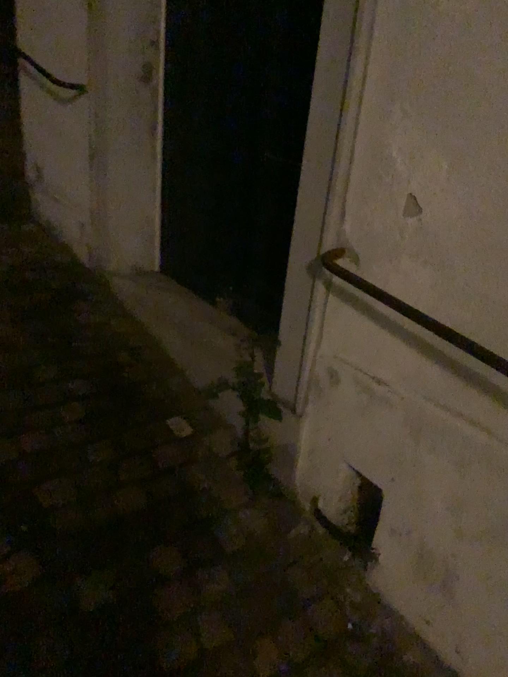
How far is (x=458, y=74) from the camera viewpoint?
106 centimetres

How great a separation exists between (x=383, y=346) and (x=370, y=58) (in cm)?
63

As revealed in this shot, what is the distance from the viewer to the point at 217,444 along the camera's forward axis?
1795 mm

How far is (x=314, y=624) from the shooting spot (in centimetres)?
135

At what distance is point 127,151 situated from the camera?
7.46 ft

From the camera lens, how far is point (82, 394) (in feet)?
6.13

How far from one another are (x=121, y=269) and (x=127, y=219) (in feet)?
0.72

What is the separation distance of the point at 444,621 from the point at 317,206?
101 centimetres

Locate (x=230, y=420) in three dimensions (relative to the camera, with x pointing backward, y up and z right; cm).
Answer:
(-184, -29, -7)

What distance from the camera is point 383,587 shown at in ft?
4.64

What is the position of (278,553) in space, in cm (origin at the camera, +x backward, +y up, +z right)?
(-151, -59, 7)

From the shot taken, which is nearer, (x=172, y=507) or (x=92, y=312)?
(x=172, y=507)

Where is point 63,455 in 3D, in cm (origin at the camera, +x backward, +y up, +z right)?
(-163, -36, -55)

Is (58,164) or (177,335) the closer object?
(177,335)

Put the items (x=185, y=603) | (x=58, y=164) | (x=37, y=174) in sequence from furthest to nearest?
(x=37, y=174) > (x=58, y=164) > (x=185, y=603)

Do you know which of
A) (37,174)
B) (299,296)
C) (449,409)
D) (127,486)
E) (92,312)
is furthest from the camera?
(37,174)

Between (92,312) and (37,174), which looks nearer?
(92,312)

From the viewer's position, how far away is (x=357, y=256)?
133cm

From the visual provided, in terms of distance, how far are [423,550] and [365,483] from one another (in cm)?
20

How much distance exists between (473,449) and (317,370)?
0.45 m

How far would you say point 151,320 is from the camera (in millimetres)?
2154

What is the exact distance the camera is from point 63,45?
2.37 m

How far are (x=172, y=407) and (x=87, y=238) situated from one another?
1003 millimetres
